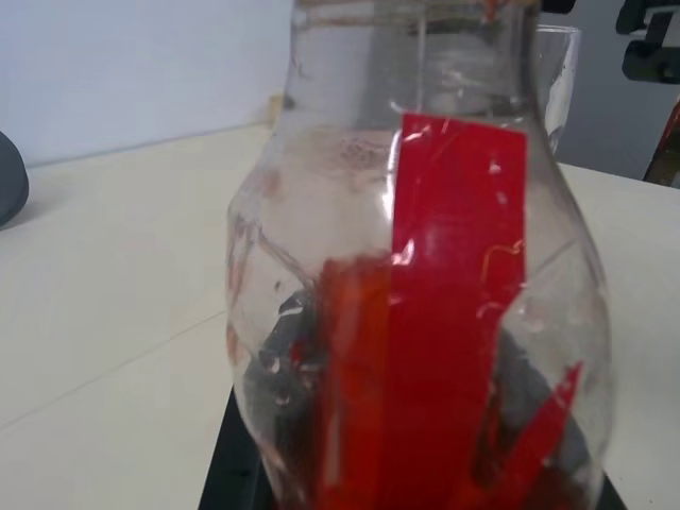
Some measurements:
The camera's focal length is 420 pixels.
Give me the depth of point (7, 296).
around 29.2 cm
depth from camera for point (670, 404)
around 23.2 cm
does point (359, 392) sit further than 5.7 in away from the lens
nope
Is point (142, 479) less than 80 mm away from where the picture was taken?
nope
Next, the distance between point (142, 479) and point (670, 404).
around 27.9 cm
